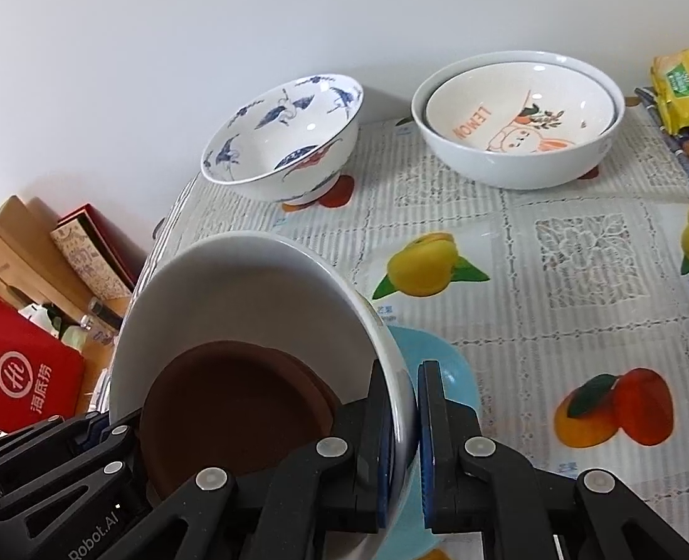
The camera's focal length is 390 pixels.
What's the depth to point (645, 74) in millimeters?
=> approximately 311 millimetres
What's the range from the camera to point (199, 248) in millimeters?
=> approximately 132 millimetres
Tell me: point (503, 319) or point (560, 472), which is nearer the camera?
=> point (560, 472)
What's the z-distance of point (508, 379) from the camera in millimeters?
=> approximately 227 millimetres
